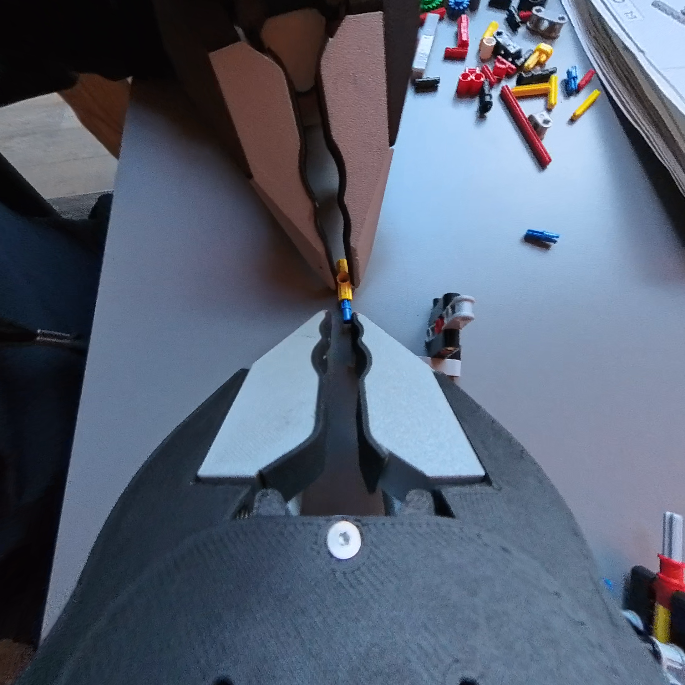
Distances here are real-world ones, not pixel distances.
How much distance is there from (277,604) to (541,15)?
12.84 inches

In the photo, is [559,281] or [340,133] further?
[559,281]

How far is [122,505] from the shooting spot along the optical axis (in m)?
0.058

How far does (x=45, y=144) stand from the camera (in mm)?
1173

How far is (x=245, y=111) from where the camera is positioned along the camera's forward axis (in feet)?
0.369

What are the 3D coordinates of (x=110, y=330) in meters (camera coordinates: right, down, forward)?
(-0.134, -0.007, 0.166)

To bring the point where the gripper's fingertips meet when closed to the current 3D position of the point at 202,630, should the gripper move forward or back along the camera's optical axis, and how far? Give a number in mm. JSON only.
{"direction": "back", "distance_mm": 113}

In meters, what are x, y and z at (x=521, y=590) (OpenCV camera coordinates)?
(0.028, 0.038, 0.044)

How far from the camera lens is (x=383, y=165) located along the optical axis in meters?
0.123

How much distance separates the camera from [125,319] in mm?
167

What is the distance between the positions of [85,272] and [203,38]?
0.756 feet

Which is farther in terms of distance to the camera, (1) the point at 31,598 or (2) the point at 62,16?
(1) the point at 31,598

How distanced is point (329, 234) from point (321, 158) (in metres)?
0.056

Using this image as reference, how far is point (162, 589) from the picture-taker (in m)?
0.044

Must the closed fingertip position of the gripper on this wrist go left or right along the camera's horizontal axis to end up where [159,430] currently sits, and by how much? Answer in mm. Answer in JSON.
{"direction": "left", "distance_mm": 95}

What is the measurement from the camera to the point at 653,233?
0.510 feet

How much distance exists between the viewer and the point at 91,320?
223mm

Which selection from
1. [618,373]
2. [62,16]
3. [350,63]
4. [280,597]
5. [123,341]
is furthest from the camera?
[62,16]

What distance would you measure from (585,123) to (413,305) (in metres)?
0.160

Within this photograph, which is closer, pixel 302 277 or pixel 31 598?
pixel 302 277

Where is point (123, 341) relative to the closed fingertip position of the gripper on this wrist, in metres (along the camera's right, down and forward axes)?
(-0.124, 0.014, 0.011)

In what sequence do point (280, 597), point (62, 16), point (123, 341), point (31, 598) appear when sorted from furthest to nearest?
point (31, 598) > point (62, 16) > point (123, 341) > point (280, 597)

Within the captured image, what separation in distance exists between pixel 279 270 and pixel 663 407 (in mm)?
203

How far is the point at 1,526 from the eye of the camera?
0.173 m

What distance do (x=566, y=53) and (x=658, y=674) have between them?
0.301 metres

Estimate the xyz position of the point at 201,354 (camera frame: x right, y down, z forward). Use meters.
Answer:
(-0.078, 0.006, 0.158)

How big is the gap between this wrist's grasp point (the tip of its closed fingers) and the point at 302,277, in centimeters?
3.5
